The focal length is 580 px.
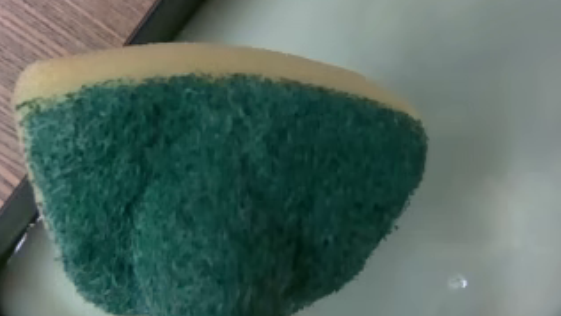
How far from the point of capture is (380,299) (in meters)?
0.212

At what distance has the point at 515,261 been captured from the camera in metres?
0.212

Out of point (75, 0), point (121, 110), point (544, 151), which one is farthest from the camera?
point (544, 151)

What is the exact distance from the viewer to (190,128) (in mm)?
71

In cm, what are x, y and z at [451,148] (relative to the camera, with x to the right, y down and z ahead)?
(5.7, -0.3, 20.0)

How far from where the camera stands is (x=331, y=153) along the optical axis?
0.078 meters

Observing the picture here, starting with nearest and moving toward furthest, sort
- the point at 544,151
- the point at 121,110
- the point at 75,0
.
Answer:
the point at 121,110
the point at 75,0
the point at 544,151

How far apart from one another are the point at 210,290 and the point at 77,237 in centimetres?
1.9

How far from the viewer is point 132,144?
70 millimetres

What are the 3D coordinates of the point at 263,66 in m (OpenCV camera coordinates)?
(-0.002, -0.012, 0.076)

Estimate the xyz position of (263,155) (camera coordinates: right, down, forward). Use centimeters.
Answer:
(-0.2, 0.0, 7.4)

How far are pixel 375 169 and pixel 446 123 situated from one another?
12.4 cm

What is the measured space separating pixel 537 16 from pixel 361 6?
5.6 cm

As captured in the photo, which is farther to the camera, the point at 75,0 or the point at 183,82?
the point at 75,0

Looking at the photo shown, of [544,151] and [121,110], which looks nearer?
[121,110]

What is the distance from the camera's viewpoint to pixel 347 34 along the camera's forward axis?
0.188 metres

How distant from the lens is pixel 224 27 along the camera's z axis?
0.601 feet

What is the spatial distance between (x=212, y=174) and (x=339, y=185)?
1.9cm

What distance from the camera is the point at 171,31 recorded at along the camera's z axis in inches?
6.79

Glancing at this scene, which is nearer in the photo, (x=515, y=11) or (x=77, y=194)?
(x=77, y=194)

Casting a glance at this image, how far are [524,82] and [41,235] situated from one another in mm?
171

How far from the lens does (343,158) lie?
0.260 ft
